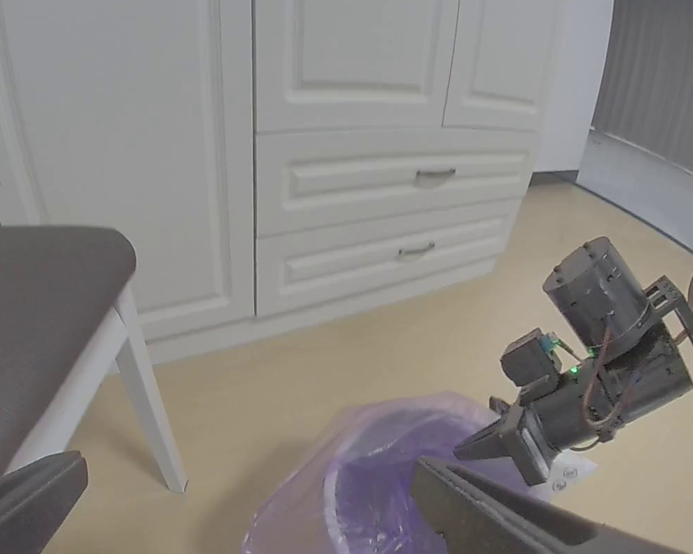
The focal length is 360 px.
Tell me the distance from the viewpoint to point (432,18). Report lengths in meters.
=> About 0.572 meters
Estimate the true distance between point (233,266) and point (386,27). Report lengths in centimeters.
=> About 48.8 centimeters
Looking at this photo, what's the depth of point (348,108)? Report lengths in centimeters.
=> About 57.9 centimeters
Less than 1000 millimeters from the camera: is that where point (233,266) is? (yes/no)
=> Yes
